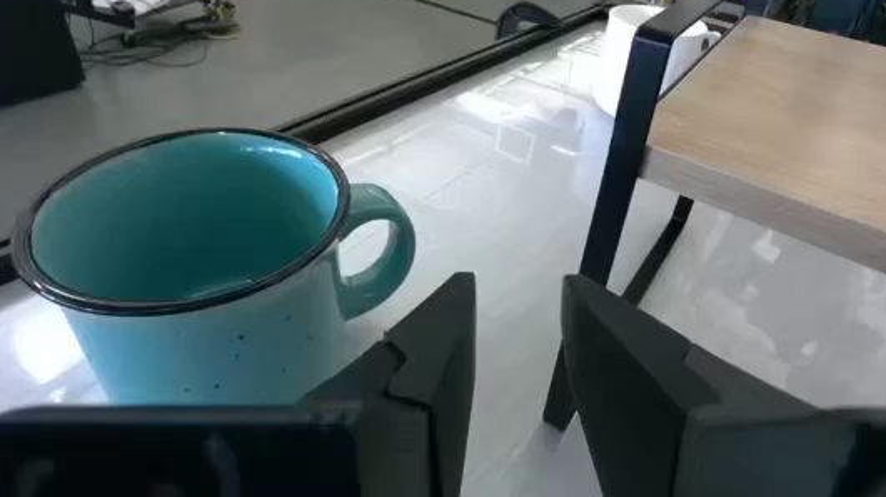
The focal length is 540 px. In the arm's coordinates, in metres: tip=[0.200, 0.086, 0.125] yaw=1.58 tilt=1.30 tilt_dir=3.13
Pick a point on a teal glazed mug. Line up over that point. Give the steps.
Teal glazed mug: pixel (176, 240)
Going straight down, the gripper lands: below the image
Offset right in the image ≈ -0.138 m
Offset up in the image ≈ 0.107 m
Image right, in the arm's axes = (cos(yaw), sin(yaw)) = (cos(1.58), sin(1.58)) = (-0.009, 1.000)
Image up, in the arm's axes = (-sin(yaw), cos(yaw)) = (-1.000, -0.009)
Move = offset right × image right + offset up × image up = -0.138 × (-0.009, 1.000) + 0.107 × (-1.000, -0.009) = (-0.106, -0.139) m
Goal = tip + move = (0.200, 0.086) + (-0.106, -0.139) = (0.094, -0.053) m
Distance to move = √((-0.106)² + (-0.139)²) = 0.175 m
Lined up to begin with (within 0.02 m)? 0.175 ≥ 0.02, so no
